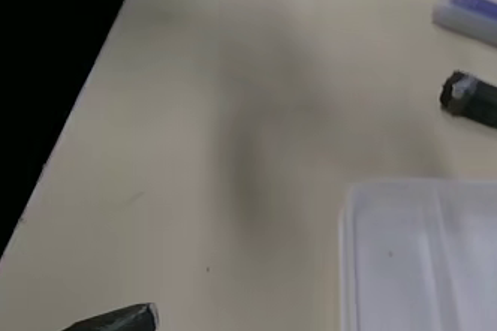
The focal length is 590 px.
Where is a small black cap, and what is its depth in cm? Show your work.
Location: (482, 98)
Edge pixels: (472, 120), (487, 84)
Apparent size = √((487 - 472)² + (120 - 84)²) = 39 px
True size ≈ 1.8 cm
Distance from the camera = focal length · true size / apparent size = 590 · 1.8 / 39 = 27.2 cm
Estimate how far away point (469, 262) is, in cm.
23.7
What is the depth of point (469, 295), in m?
0.23
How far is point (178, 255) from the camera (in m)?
0.24
